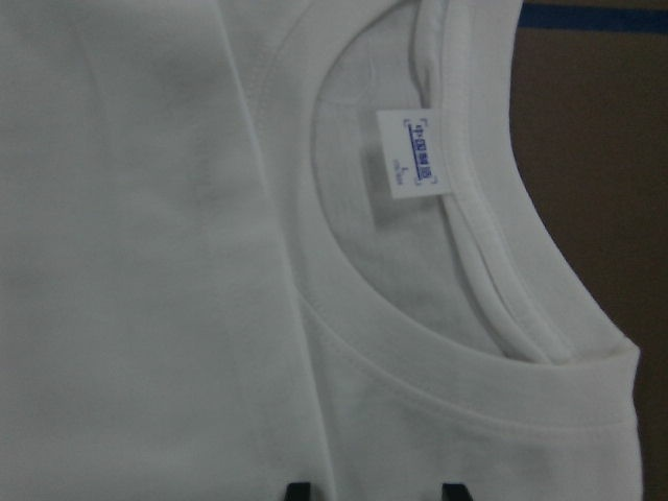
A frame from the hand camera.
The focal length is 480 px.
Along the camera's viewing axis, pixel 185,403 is 155 mm out.
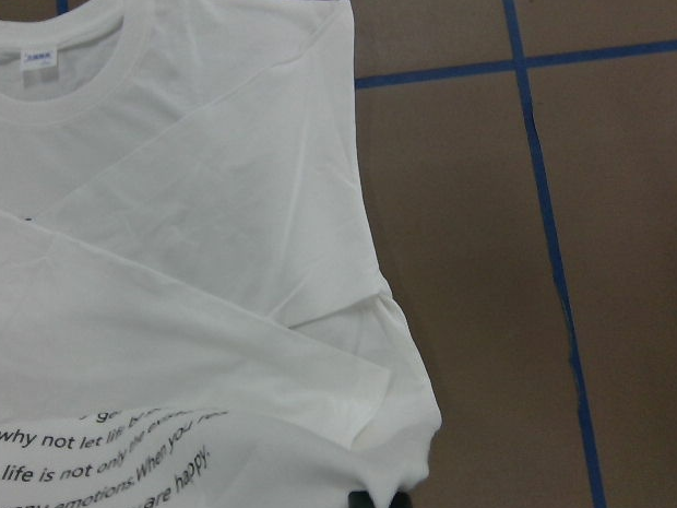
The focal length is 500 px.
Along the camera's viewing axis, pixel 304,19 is 444 mm out.
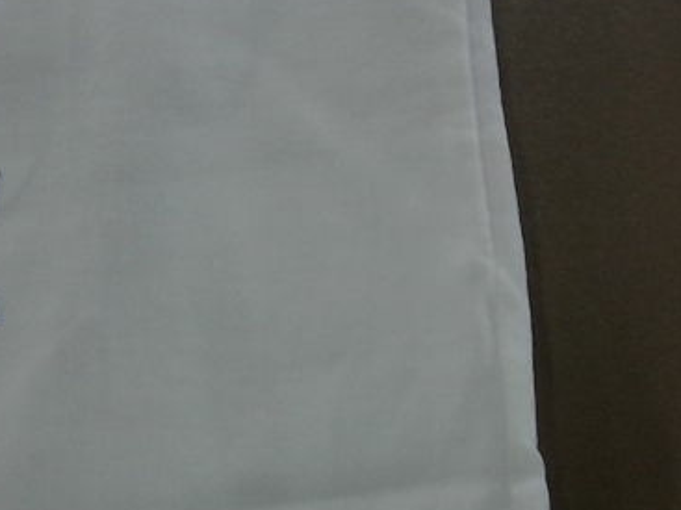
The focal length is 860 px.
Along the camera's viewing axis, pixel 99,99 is 181 mm out.
